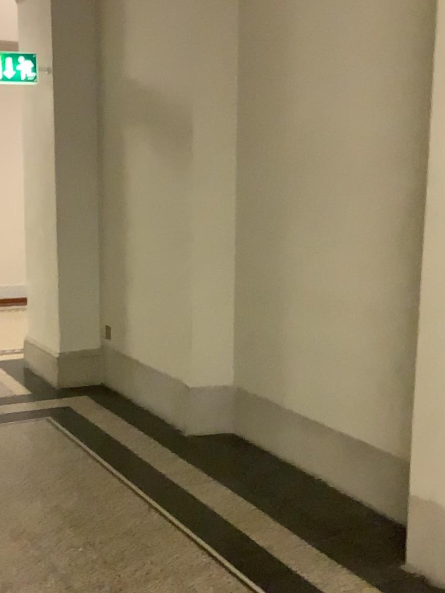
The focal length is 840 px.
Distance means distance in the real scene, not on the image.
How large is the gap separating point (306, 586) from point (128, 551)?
0.75 meters

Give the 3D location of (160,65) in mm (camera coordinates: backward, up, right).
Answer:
(-4806, 1317, -356)

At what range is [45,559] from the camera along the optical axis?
3.35m

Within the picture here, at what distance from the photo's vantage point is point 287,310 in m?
4.51

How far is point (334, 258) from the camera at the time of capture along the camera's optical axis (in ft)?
13.5

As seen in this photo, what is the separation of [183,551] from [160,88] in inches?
103

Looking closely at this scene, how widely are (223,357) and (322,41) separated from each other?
1.87 meters

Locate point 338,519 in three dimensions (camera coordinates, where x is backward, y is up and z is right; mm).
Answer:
(-3834, -1014, 524)

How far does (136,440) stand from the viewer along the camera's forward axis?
486 cm

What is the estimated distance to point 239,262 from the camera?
192 inches

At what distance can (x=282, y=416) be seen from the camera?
4.61 m

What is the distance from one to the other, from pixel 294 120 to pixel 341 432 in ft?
5.21

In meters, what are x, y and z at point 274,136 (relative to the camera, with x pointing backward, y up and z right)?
(-4.49, 0.85, 0.28)

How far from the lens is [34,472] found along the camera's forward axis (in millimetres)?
4319

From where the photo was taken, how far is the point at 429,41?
3.31 meters

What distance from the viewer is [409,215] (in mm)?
3680
